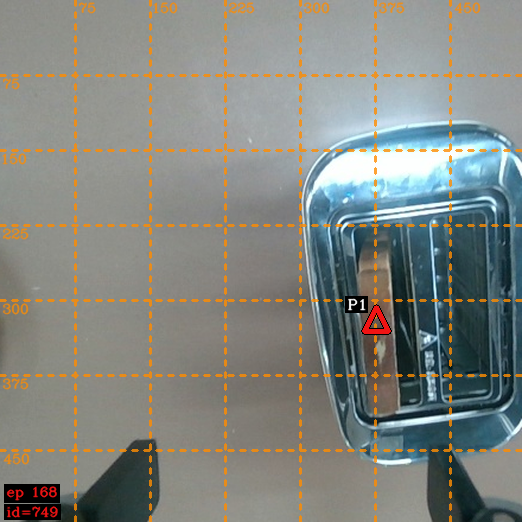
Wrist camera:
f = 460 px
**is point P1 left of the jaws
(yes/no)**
no

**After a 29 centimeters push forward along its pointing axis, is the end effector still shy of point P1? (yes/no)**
no

